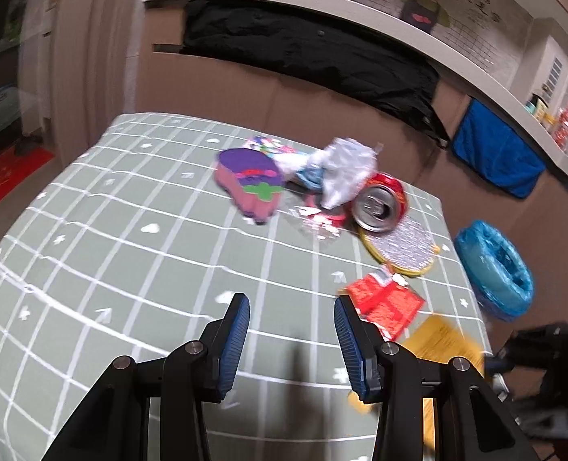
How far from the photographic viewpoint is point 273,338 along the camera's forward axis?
0.576 ft

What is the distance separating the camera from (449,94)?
1.433 feet

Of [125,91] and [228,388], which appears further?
[125,91]

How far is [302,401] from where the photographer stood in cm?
14.4

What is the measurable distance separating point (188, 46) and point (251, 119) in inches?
11.89

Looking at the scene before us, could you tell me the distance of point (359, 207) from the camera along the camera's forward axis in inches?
10.51

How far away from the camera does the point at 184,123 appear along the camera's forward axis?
1.256ft

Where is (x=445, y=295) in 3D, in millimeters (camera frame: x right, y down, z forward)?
(203, 81, 257)

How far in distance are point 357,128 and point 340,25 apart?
271 mm

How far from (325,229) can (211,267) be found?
138 mm

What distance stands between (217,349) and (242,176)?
206 millimetres

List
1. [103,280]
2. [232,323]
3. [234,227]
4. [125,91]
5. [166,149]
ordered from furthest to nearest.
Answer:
[125,91] → [166,149] → [234,227] → [103,280] → [232,323]

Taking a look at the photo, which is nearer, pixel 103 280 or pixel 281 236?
pixel 103 280

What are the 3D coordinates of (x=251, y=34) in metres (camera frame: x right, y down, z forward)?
(-0.083, -0.486, 0.470)

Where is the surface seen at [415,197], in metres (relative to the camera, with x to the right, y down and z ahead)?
(0.237, -0.060, 0.405)

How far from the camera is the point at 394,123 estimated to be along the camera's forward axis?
53.3cm

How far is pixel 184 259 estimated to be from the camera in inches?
8.02

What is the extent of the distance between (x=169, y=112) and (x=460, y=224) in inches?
38.57

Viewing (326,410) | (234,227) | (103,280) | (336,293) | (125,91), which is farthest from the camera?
(125,91)

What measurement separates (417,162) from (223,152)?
20.43 inches

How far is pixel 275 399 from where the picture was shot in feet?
0.463

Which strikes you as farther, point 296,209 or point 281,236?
point 296,209

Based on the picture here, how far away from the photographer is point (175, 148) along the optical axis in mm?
323
